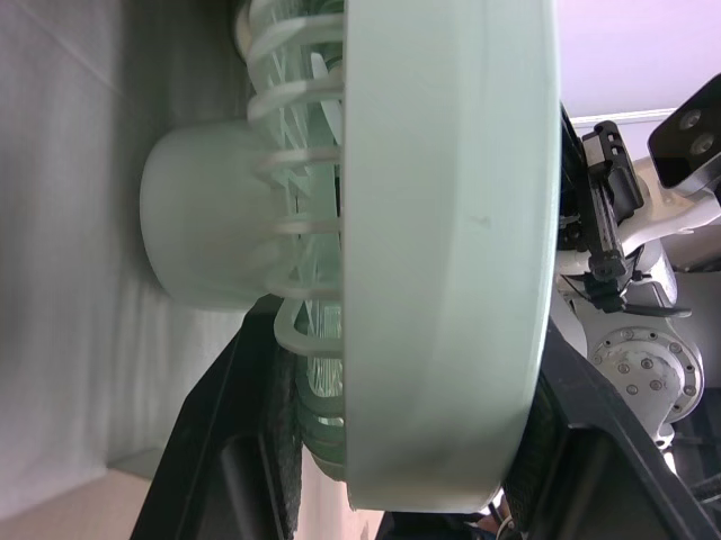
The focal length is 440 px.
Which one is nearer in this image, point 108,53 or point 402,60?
point 402,60

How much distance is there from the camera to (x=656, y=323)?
8.70 inches

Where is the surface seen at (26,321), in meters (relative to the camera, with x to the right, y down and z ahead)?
(-0.065, 0.010, 0.085)

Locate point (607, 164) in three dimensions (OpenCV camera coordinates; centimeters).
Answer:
(10.9, -4.7, 19.4)

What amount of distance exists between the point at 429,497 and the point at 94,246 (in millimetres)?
90

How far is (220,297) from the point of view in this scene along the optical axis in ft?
0.41

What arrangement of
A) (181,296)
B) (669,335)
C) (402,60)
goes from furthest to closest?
1. (669,335)
2. (181,296)
3. (402,60)

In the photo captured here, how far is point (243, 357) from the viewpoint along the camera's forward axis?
0.219ft

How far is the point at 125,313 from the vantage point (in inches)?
4.43

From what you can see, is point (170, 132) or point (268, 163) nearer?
point (268, 163)

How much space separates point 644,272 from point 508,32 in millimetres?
207

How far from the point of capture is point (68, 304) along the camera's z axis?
9.5 cm

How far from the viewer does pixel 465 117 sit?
5.2 cm

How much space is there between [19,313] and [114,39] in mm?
72

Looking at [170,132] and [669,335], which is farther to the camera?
[669,335]

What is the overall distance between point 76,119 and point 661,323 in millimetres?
255

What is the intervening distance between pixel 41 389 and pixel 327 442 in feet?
0.21

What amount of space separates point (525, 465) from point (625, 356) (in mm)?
201

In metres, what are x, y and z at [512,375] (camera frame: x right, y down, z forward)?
(0.019, 0.013, 0.055)

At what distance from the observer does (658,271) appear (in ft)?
0.71

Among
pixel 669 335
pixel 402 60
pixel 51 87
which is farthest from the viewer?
pixel 669 335

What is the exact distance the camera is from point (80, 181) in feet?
0.32

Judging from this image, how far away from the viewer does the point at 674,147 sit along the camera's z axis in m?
0.20
